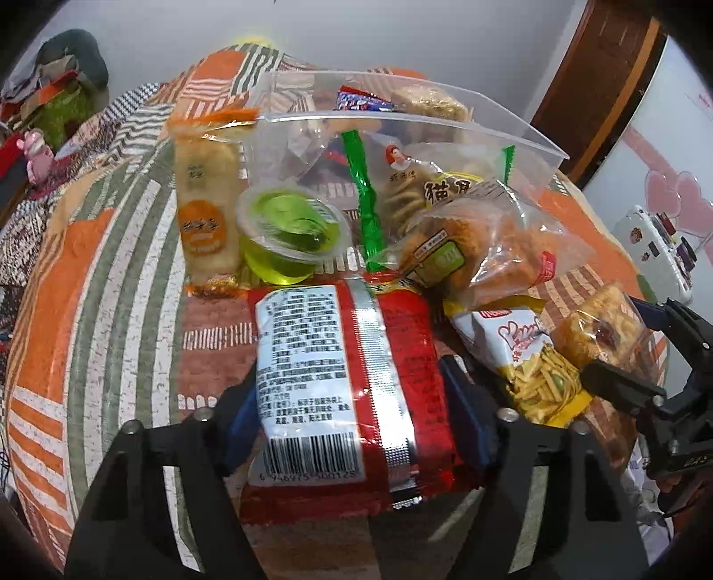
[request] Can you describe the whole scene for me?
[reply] A black gripper is around a red and silver snack packet, above a striped cloth in orange, green and white. Other packaged snacks, a small cup with a green top and a clear plastic box lie behind it. A pale wall and a brown door are in the background.
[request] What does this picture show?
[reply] It shows a black gripper around a snack packet, with more wrapped snacks and a clear plastic box on a striped cloth.
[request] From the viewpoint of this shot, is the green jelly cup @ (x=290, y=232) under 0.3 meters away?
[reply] Yes.
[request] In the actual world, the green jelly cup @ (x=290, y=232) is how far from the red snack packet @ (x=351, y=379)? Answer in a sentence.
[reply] It's about 0.064 meters.
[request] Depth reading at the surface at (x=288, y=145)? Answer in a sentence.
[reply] That's 0.130 meters.
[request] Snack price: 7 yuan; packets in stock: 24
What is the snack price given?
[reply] The snack price given is 7 yuan.
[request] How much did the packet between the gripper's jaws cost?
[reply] I can't tell its cost from the photo.
